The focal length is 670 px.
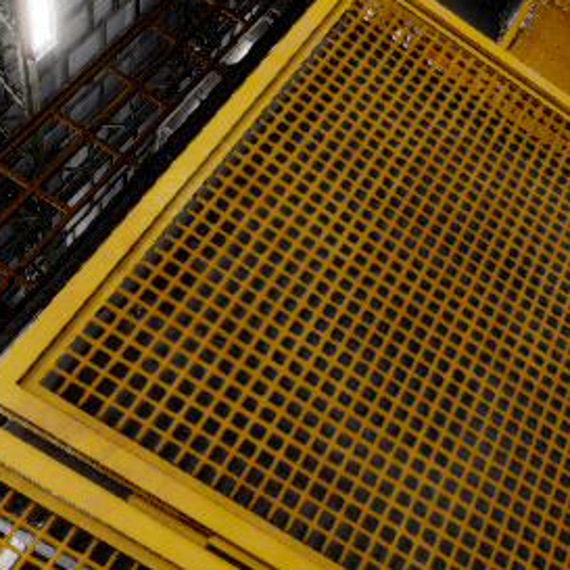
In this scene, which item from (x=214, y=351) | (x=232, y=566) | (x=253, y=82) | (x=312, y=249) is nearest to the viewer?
(x=232, y=566)

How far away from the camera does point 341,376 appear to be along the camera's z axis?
1.90 metres

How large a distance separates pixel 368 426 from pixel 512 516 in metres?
0.46

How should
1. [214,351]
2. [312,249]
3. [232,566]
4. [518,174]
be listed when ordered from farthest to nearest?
[518,174], [312,249], [214,351], [232,566]

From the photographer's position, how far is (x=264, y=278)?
181 cm

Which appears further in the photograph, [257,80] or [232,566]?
[257,80]

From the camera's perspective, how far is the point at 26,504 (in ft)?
5.12

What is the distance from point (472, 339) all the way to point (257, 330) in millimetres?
636

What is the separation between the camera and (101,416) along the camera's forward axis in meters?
1.55

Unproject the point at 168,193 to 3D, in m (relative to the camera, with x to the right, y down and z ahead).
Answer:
(-0.30, -0.23, 1.82)

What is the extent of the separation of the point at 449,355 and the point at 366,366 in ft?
0.94

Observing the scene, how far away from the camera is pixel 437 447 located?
1714 mm

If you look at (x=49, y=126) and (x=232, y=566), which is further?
(x=49, y=126)

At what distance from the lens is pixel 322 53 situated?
245cm

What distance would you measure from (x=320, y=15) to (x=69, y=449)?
5.17ft

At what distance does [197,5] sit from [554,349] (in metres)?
21.4

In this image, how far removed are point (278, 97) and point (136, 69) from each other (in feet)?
62.2

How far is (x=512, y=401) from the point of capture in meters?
1.84

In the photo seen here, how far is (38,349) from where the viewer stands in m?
1.55

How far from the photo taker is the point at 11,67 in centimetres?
1444

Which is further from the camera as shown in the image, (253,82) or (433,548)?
(253,82)

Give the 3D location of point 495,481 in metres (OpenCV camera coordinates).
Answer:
(0.62, 0.58, 1.88)

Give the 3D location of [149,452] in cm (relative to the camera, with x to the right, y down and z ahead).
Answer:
(-30, 39, 153)
